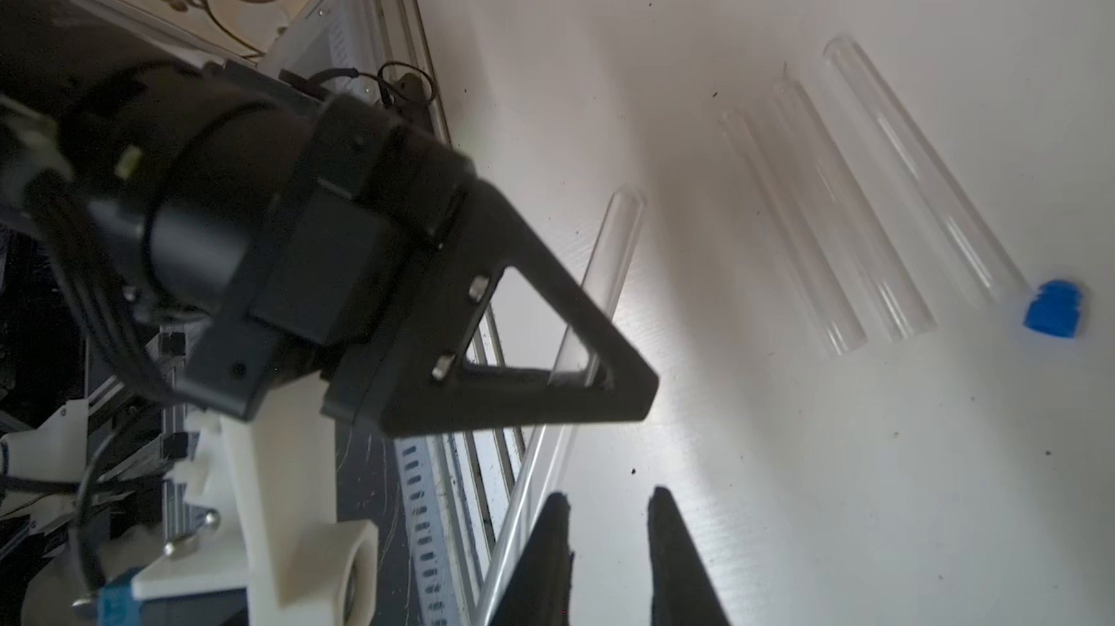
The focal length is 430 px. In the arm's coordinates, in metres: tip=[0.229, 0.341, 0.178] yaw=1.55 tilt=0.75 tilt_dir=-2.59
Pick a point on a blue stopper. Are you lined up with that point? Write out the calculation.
Blue stopper: at (1054, 313)
Spot straight below the gripper: (734, 410)
Error right in the image ≈ 0.134 m
Error up in the image ≈ 0.048 m
Image right, in the arm's axes = (cos(yaw), sin(yaw)) = (cos(1.55), sin(1.55)) = (0.021, 1.000)
Image up, in the arm's axes = (-sin(yaw), cos(yaw)) = (-1.000, 0.021)
Move = error right × image right + error up × image up = 0.134 × (0.021, 1.000) + 0.048 × (-1.000, 0.021) = (-0.045, 0.135) m
Target = tip + move = (0.229, 0.341) + (-0.045, 0.135) = (0.184, 0.476) m
Length of the move = √((-0.045)² + 0.135²) = 0.142 m
Lined up (within 0.02 m)? 0.142 ≥ 0.02, so no
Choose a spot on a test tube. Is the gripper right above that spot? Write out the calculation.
Test tube: at (977, 261)
Spot straight below the gripper: (734, 410)
Error right in the image ≈ 0.113 m
Error up in the image ≈ 0.071 m
Image right, in the arm's axes = (cos(yaw), sin(yaw)) = (cos(1.55), sin(1.55)) = (0.021, 1.000)
Image up, in the arm's axes = (-sin(yaw), cos(yaw)) = (-1.000, 0.021)
Move = error right × image right + error up × image up = 0.113 × (0.021, 1.000) + 0.071 × (-1.000, 0.021) = (-0.069, 0.114) m
Target = tip + move = (0.229, 0.341) + (-0.069, 0.114) = (0.160, 0.455) m
Length of the move = √((-0.069)² + 0.114²) = 0.133 m
Lined up (within 0.02 m)? 0.133 ≥ 0.02, so no
